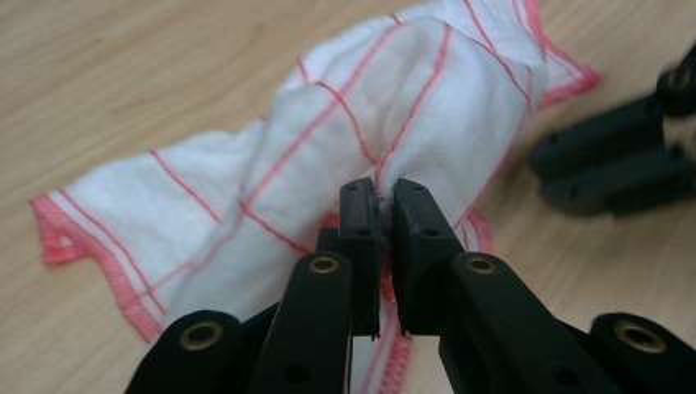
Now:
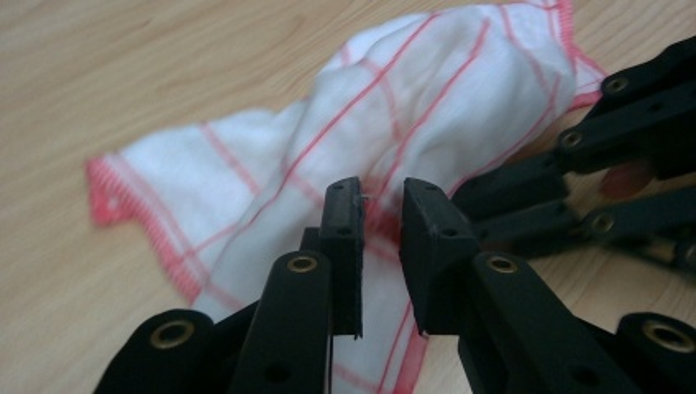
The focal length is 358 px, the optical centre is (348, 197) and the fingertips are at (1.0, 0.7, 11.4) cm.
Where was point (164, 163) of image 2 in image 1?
[116, 196]
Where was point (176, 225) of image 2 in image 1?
[133, 261]
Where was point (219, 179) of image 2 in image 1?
[176, 210]
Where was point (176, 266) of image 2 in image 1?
[135, 305]
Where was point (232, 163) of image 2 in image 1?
[188, 192]
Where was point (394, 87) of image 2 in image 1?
[357, 108]
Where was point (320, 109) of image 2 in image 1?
[278, 135]
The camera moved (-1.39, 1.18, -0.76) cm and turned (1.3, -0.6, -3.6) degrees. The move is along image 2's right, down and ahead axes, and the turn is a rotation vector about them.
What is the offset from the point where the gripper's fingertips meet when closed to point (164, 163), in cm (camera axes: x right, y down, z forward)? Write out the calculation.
Match in image 1: (116, 196)
Lens distortion: small
With the camera's turn undone = (116, 196) rotated by (-1.3, 0.6, 3.6) degrees = (122, 190)
Disparity in x = 122 − 164 = -42 px
Pixels from centre = 122 − 348 = -226 px
Depth = (focal length × move right − pixels from centre × move ahead) ÷ disparity = (358 × (-1.39) − (-226) × (-0.76)) ÷ (-42) = (-497.62 − 171.76) ÷ (-42) = -669.38 ÷ (-42) = 15.9 cm
Right of the camera = (x − centre x) × depth ÷ focal length = (164 − 348) × 15.9 ÷ 358 = -8.2 cm
Down from the camera = (y − centre y) × depth ÷ focal length = (163 − 197) × 15.9 ÷ 358 = -1.5 cm
Offset = (right, down, depth) − fingertips = (-8.2, -1.5, 15.9) − (1.0, 0.7, 11.4) = (-9.2, -2.2, 4.5) cm
If I closed now, would that point be between the fingertips? no
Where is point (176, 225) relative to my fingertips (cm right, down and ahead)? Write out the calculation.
Match in image 1: (133, 261)
Lens distortion: small
With the camera's turn undone = (133, 261) rotated by (-1.3, 0.6, 3.6) degrees = (133, 255)
Disparity in x = 133 − 176 = -43 px
Pixels from centre = 133 − 348 = -215 px
Depth = (focal length × move right − pixels from centre × move ahead) ÷ disparity = (358 × (-1.39) − (-215) × (-0.76)) ÷ (-43) = (-497.62 − 163.4) ÷ (-43) = -661.02 ÷ (-43) = 15.4 cm
Right of the camera = (x − centre x) × depth ÷ focal length = (176 − 348) × 15.4 ÷ 358 = -7.4 cm
Down from the camera = (y − centre y) × depth ÷ focal length = (225 − 197) × 15.4 ÷ 358 = 1.2 cm
Offset = (right, down, depth) − fingertips = (-7.4, 1.2, 15.4) − (1.0, 0.7, 11.4) = (-8.4, 0.5, 4.0) cm
If I closed now, would that point be between the fingertips? no
